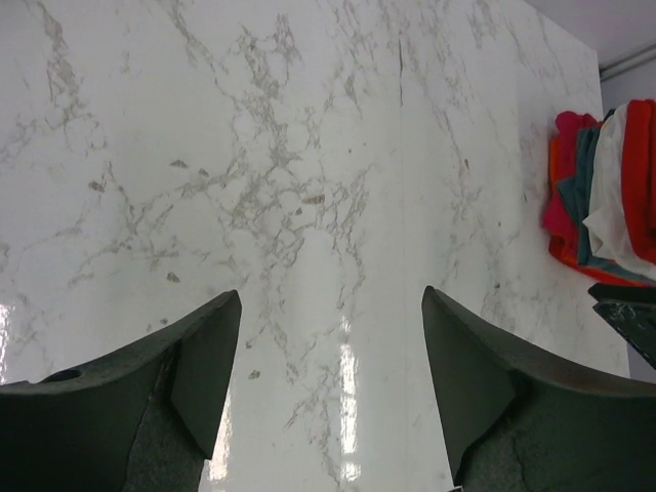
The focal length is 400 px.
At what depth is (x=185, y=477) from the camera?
0.309 ft

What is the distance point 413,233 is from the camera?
45.3cm

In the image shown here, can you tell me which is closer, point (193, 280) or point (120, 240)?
point (120, 240)

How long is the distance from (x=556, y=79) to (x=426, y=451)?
0.630 metres

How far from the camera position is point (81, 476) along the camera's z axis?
0.061m

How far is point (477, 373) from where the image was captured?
93 mm

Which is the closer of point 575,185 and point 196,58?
point 196,58

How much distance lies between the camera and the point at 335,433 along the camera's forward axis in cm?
36.9

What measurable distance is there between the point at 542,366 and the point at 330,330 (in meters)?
0.311

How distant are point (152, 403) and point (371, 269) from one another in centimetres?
34.6

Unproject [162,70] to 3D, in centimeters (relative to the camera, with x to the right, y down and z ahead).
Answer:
(-14.0, -14.5, 32.6)

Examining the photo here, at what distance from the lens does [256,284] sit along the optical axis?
34.7 centimetres

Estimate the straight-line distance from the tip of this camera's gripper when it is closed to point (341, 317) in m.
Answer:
0.244

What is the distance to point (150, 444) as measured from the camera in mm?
76

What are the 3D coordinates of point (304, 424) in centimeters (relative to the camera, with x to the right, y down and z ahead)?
(-2.6, 15.7, 35.4)

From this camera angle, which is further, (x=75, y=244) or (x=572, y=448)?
(x=75, y=244)

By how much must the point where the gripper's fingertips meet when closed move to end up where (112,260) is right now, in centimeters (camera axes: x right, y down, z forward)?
(-15.9, -0.9, 14.0)

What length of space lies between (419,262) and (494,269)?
0.133 meters

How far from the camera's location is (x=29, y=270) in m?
0.263

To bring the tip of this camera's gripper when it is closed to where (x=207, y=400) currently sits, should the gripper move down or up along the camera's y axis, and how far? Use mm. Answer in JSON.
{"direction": "down", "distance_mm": 23}

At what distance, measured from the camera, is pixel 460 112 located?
526 millimetres

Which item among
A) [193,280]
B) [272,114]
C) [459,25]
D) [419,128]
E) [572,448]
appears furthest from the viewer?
[459,25]

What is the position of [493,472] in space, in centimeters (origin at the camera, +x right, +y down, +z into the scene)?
(3.4, 4.7, 8.3)

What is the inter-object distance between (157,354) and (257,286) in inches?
10.34

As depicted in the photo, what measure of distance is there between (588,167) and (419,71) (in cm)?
27.9

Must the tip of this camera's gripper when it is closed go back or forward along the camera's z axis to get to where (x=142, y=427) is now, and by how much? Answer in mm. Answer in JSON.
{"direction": "back", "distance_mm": 76}

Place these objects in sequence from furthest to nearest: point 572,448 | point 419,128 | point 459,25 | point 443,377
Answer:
point 459,25, point 419,128, point 443,377, point 572,448
